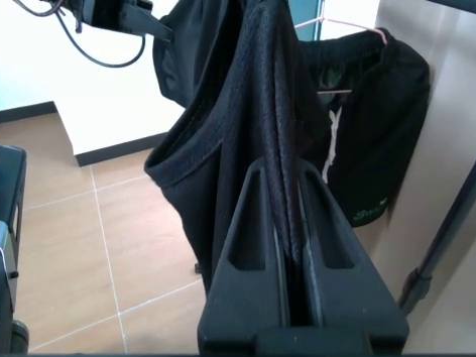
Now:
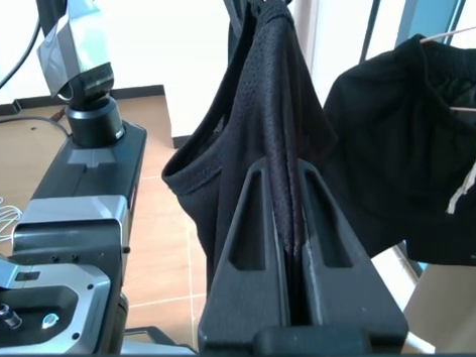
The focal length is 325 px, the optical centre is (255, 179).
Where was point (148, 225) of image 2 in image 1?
[61, 251]
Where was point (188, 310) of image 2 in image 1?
[117, 328]
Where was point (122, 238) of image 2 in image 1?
[6, 264]
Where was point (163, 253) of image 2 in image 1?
[82, 277]
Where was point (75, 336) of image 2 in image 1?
out of view
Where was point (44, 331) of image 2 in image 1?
out of view
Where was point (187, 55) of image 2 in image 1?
[75, 67]
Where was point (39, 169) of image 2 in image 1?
out of view
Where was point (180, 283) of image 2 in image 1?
[104, 304]
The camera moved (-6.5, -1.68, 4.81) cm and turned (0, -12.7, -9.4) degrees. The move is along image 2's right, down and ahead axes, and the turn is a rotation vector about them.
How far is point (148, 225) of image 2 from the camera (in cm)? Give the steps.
In image 1: (61, 251)
Lens distortion: small
With the camera's turn undone = (61, 251) rotated by (0, 12.7, 9.4) degrees = (140, 220)
Parallax in x = 140 − 148 = -8 px, too small to triangulate
Depth by eye ≈ 157.1 cm
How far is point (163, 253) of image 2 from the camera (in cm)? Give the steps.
In image 1: (82, 277)
Lens distortion: small
With the camera's turn undone = (82, 277) rotated by (0, 12.7, 9.4) degrees = (154, 247)
Parallax in x = 154 − 163 = -9 px, too small to triangulate
Depth by eye ≈ 144.2 cm
